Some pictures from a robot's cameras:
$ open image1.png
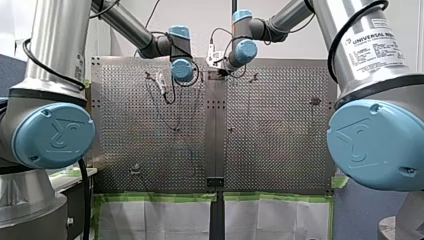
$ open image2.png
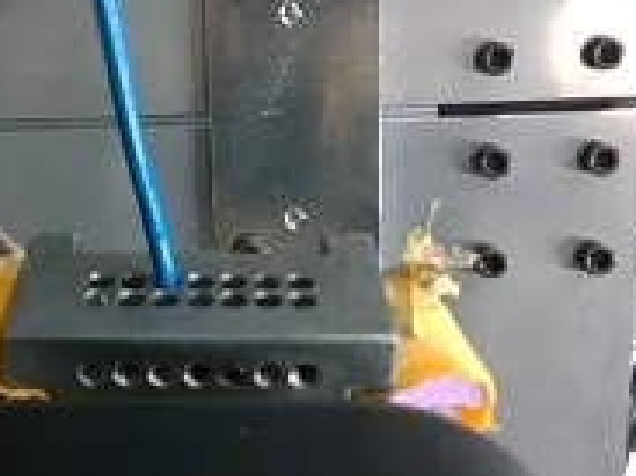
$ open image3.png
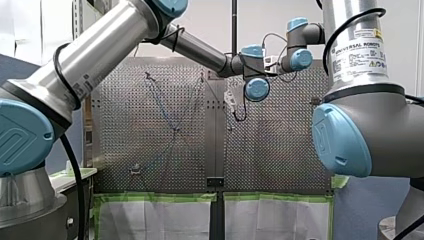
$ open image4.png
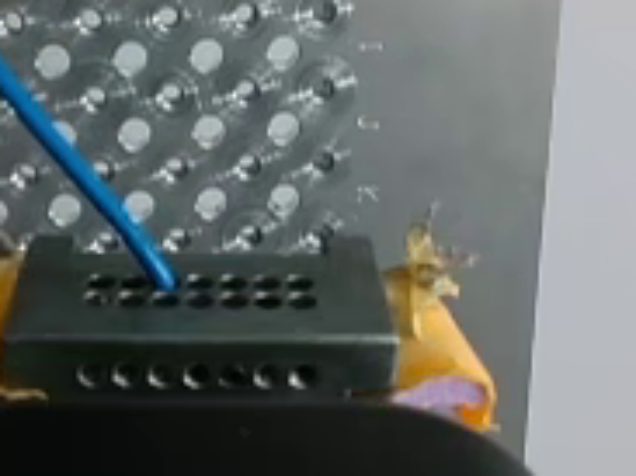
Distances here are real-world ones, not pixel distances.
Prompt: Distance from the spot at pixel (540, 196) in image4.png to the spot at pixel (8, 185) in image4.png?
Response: 14.6 cm

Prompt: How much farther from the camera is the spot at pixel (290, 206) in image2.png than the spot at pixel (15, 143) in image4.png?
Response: 4.4 cm

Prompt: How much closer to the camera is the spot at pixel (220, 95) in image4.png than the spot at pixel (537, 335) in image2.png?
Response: 5.6 cm

